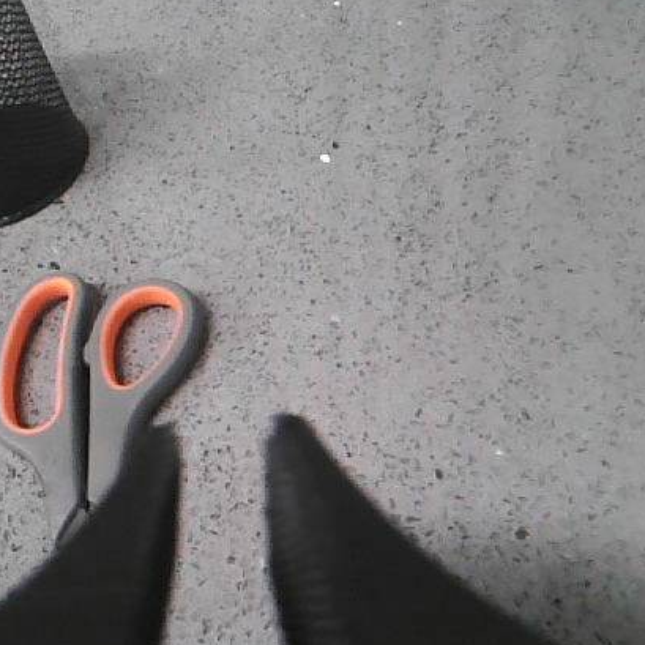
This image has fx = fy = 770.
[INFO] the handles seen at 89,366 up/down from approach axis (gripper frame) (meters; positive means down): 0.059
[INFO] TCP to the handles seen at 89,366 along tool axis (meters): 0.149
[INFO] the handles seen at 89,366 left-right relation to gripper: left
